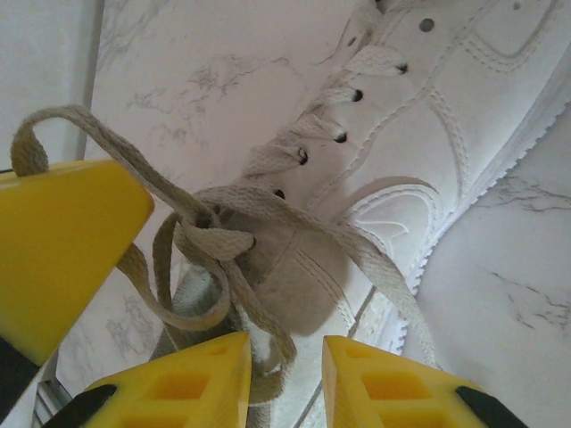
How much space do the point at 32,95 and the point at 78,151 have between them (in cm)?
9.9

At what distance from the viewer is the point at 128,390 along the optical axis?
63 mm

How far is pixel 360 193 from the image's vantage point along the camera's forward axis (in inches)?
4.13

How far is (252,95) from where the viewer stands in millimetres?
261

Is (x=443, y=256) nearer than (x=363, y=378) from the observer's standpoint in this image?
No

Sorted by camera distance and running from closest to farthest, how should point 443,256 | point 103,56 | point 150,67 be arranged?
point 443,256 → point 150,67 → point 103,56

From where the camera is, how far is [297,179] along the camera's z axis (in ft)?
0.35

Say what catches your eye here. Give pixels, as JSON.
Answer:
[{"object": "loose strand", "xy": [280, 342]}]

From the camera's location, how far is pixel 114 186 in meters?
0.08

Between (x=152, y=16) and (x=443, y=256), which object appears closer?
(x=443, y=256)

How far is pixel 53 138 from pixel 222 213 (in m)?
0.59

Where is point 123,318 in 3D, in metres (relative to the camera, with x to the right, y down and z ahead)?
(-0.171, 0.108, 0.370)

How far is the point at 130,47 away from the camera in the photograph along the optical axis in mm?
439

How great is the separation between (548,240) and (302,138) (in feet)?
0.33

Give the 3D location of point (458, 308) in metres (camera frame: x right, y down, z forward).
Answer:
(0.074, 0.039, 0.149)

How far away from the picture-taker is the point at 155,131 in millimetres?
365

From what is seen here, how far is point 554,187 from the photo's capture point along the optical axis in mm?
130

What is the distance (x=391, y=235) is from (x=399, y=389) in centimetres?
5.0
